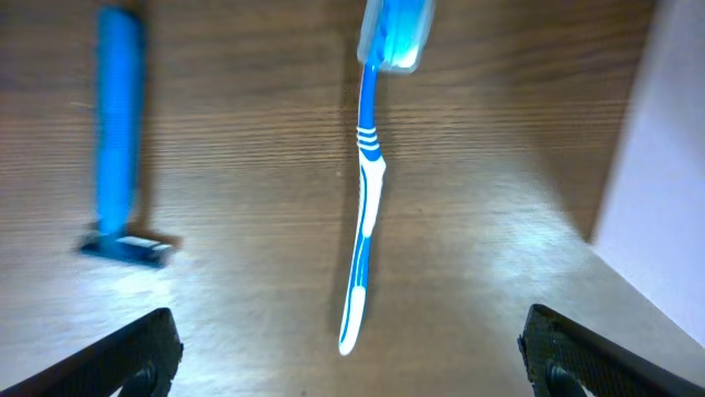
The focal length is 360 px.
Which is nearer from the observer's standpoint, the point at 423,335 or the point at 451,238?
the point at 451,238

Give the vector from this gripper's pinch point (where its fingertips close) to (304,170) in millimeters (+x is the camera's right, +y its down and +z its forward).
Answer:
(-23, -48, 80)

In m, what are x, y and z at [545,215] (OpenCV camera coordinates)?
(0.101, 0.008, 0.187)

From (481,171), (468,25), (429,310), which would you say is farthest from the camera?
(429,310)

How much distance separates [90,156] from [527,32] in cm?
20.9

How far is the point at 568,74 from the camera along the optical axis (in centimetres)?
15.9

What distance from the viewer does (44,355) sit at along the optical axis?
0.221 metres

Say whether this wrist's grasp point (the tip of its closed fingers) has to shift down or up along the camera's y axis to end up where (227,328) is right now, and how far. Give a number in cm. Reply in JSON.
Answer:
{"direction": "down", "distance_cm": 4.3}

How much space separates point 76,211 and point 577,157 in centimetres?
25.5

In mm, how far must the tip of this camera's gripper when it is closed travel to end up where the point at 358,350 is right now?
141

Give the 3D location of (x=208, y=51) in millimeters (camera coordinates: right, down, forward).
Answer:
(-63, -64, 154)

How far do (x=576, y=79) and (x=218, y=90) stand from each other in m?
0.162

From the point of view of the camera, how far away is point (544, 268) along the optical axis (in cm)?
20.0

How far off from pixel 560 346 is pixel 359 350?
0.162 m

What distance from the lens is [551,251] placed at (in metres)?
0.196

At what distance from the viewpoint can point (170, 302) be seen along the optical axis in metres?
0.206

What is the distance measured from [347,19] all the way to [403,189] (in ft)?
0.267

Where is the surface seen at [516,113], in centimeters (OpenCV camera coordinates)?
(7.6, -4.0, 16.6)

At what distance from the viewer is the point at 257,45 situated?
6.04 inches

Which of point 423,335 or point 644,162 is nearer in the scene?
point 644,162

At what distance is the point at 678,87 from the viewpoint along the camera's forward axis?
0.528 feet

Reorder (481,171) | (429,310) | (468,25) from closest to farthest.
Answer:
(468,25), (481,171), (429,310)

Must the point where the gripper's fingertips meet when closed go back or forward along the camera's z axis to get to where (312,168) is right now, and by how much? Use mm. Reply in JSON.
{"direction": "forward", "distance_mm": 80}

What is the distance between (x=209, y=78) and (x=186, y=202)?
63mm

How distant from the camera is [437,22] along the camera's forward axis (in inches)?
5.93

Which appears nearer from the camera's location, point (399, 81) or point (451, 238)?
point (399, 81)

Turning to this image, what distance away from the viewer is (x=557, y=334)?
0.080 meters
